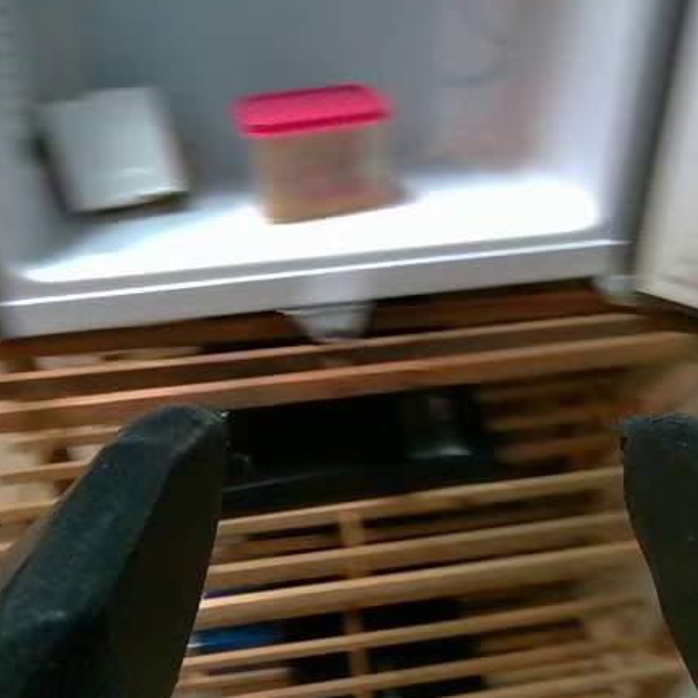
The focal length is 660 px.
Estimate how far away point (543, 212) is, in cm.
43.3
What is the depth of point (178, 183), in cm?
46.3
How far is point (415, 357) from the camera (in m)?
0.390
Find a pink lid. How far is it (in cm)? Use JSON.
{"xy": [292, 112], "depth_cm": 42.8}
